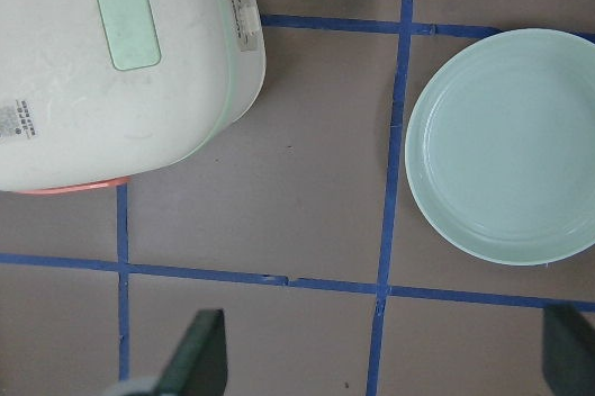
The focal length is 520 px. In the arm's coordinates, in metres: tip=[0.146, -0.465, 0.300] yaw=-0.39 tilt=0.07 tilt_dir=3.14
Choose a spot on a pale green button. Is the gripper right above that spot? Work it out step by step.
Pale green button: pixel (126, 10)
Spot straight below the gripper: (379, 152)
Offset right in the image ~ -0.131 m
Offset up in the image ~ 0.107 m
Image right, in the arm's axes = (cos(yaw), sin(yaw)) = (cos(-0.39), sin(-0.39)) = (0.925, -0.380)
Image up, in the arm's axes = (-sin(yaw), cos(yaw)) = (0.380, 0.925)
Move = offset right * image right + offset up * image up = -0.131 * (0.925, -0.380) + 0.107 * (0.380, 0.925) = (-0.081, 0.149) m
New position = tip + move = (0.146, -0.465) + (-0.081, 0.149) = (0.065, -0.316) m
Distance to move = sqrt((-0.081)**2 + 0.149**2) = 0.170 m
Lined up (within 0.02 m)? 0.170 >= 0.02, so no
